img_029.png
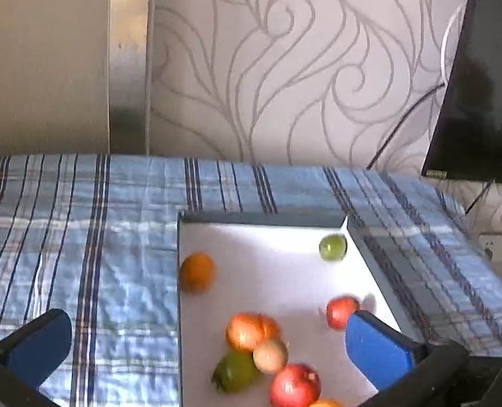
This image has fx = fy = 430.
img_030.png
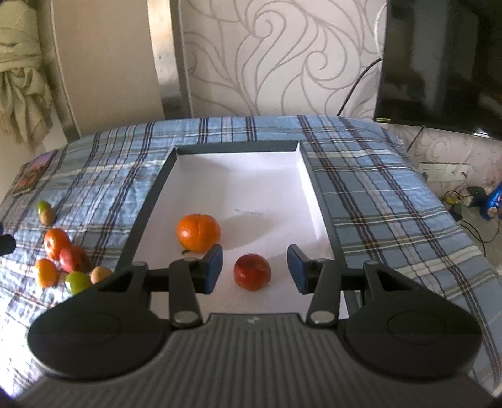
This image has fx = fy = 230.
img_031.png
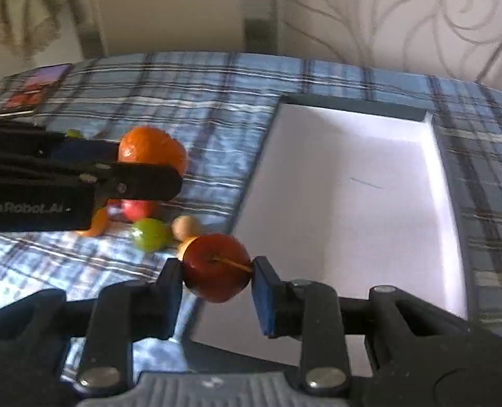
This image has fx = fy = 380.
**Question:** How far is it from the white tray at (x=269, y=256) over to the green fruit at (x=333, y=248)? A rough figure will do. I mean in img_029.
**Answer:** Approximately 6 cm.

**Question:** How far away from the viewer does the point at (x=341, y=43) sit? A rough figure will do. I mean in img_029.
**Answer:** Roughly 62 cm.

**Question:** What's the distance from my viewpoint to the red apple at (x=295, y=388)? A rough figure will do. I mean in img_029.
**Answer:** It's roughly 25 cm from the lens.

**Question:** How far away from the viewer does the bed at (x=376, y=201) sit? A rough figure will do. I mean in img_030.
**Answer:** 26 cm, roughly.

